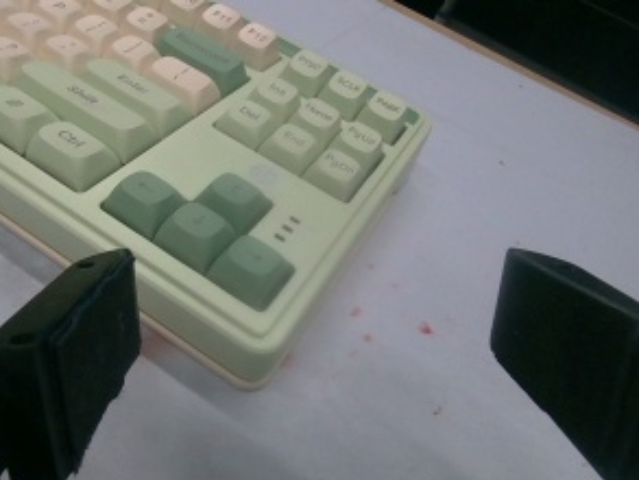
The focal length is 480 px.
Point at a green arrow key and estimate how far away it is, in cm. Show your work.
Location: (199, 228)
Edges: (173, 214), (215, 256)
Size in the image = sqrt((215 - 173)^2 + (256 - 214)^2) = 59 px
Physical size ≈ 1.7 cm
Distance from the camera = focal length * physical size / size in the image = 480 * 1.7 / 59 = 13.8 cm
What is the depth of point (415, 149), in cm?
20.1
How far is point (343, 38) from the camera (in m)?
0.336
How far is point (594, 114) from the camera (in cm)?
37.4
